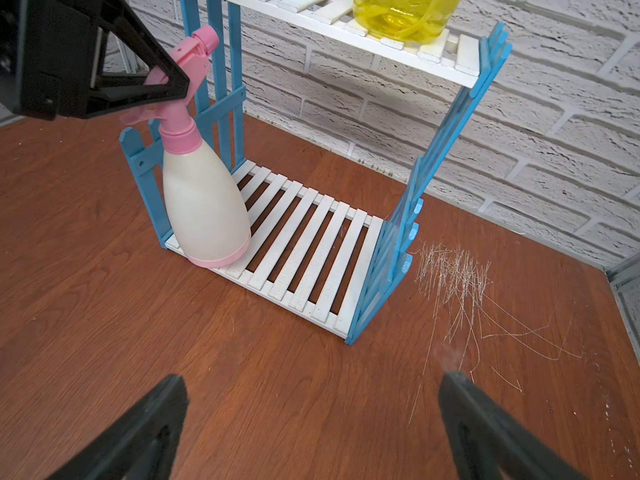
Input: Can you tell how far pixel (157, 459) is from the camera? Use a full sentence.
Output: From the look of it, pixel (157, 459) is 0.081 meters from the camera.
Input: Can you tell how far pixel (343, 225) is from the camera? Use a full sentence.
Output: From the look of it, pixel (343, 225) is 0.475 meters from the camera.
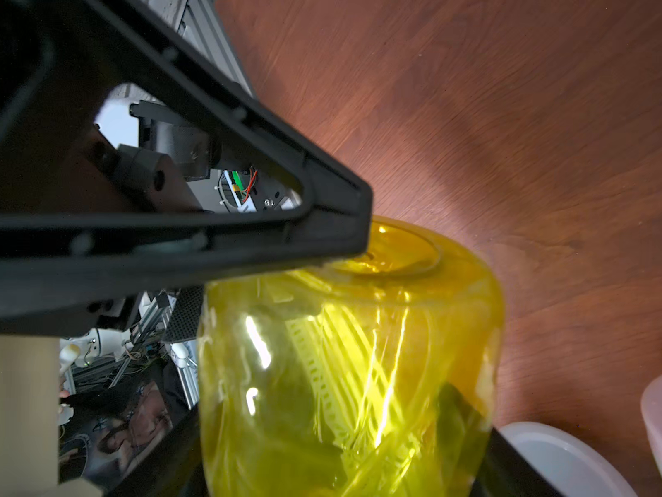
Input: Can you tell how far pixel (234, 414) is from the camera? Use a full sentence.
Output: From the look of it, pixel (234, 414) is 0.069 meters from the camera.
Input: Can you tell how far pixel (379, 77) is from the camera? Use a full sentence.
Output: From the look of it, pixel (379, 77) is 0.280 meters from the camera.
